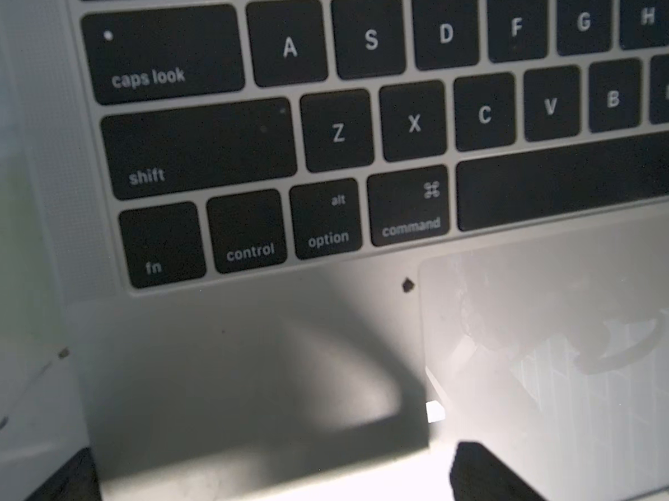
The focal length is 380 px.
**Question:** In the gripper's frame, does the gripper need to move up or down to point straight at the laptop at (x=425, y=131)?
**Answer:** up

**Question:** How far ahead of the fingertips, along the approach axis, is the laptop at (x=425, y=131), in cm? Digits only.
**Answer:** 3.0

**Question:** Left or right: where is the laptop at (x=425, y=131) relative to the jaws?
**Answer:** right

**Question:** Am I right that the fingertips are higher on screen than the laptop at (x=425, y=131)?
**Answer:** no

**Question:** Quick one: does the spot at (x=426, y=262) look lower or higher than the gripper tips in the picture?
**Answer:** higher

